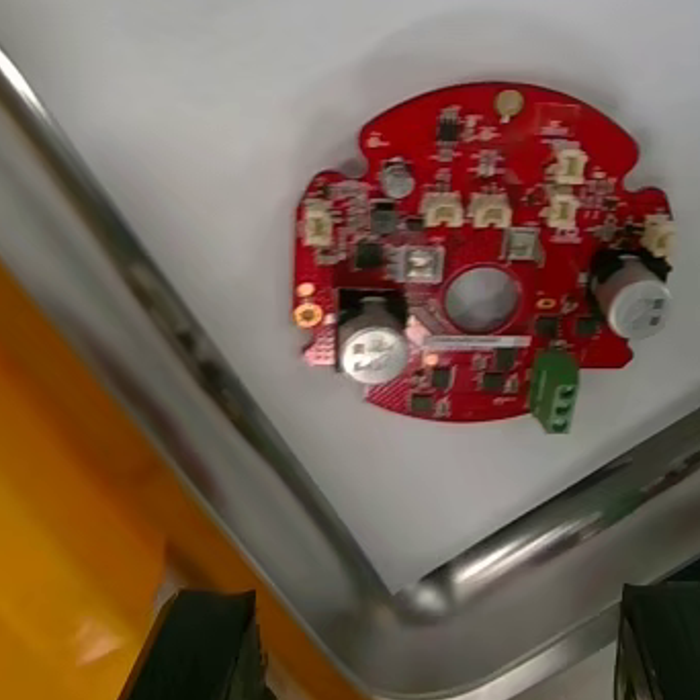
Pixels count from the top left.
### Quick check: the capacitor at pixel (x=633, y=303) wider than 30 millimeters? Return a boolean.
False

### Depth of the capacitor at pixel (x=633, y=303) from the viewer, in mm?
185 millimeters

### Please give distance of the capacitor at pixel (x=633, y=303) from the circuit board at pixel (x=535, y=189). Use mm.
35 millimeters

